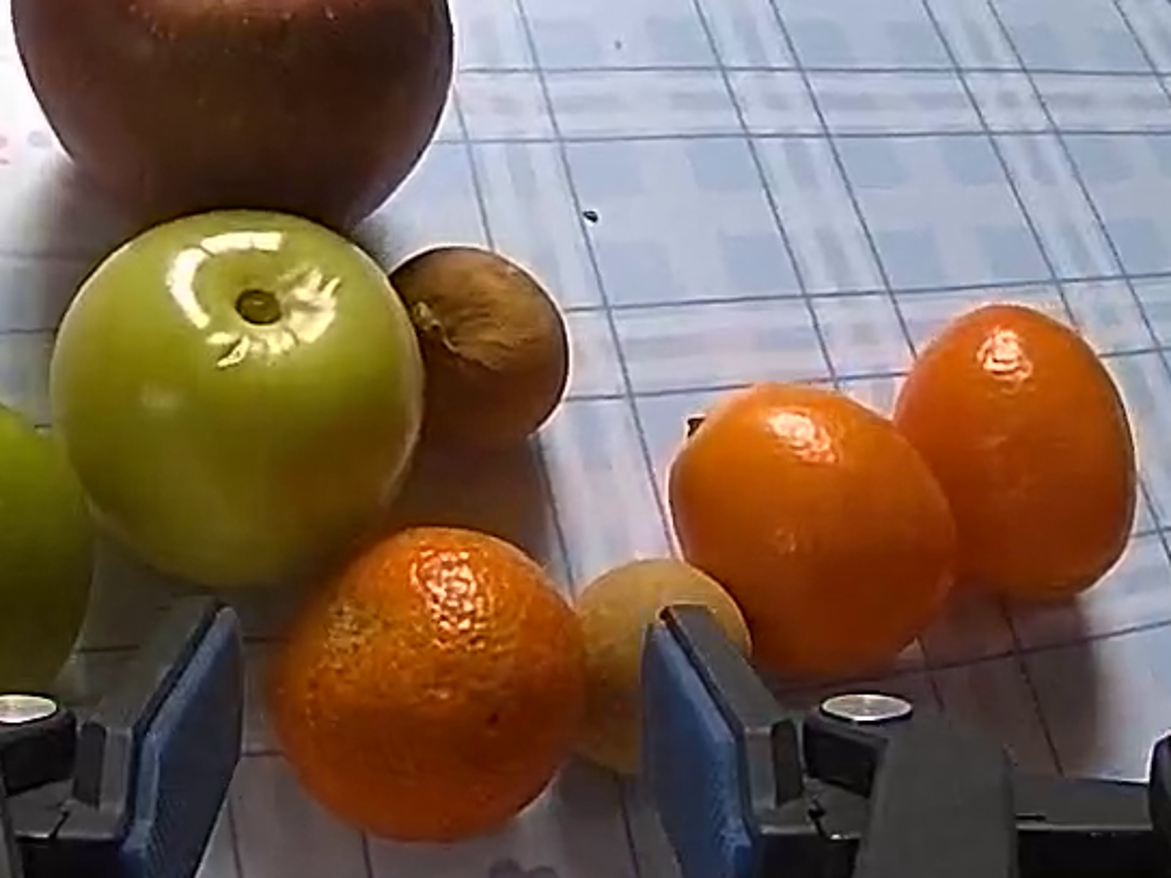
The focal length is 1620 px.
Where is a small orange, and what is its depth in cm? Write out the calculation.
Location: (423, 687)
Edge pixels: (318, 801), (545, 574)
Size in the image = √((545 − 318)² + (801 − 574)²) = 321 px
Physical size ≈ 3.8 cm
Depth = focal length × physical size ÷ size in the image = 1620 × 3.8 ÷ 321 = 19.2 cm
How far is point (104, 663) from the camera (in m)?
0.203
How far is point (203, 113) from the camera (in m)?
0.206
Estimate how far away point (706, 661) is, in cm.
12.6
